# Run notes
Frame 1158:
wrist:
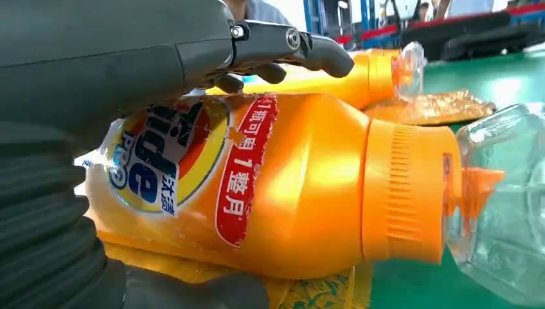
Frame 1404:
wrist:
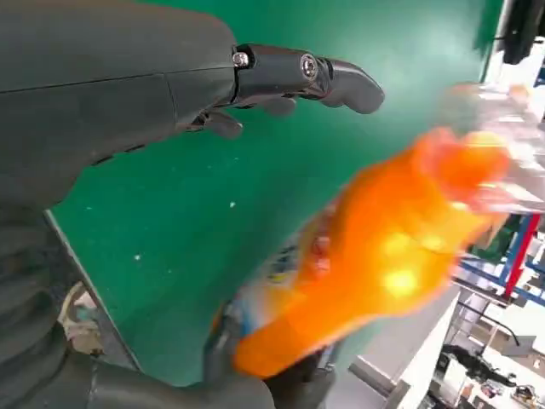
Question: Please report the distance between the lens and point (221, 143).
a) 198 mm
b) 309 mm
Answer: b

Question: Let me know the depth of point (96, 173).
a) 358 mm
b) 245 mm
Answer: b

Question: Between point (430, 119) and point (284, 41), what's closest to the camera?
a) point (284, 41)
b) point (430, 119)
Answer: a

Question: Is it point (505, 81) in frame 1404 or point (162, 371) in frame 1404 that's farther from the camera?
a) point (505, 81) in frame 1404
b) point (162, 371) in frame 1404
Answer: a

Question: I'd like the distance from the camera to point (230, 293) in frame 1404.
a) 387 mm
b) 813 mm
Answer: a

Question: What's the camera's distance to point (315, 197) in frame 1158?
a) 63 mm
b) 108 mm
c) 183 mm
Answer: b

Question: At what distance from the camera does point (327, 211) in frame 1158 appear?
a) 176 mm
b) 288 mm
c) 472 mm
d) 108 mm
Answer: d

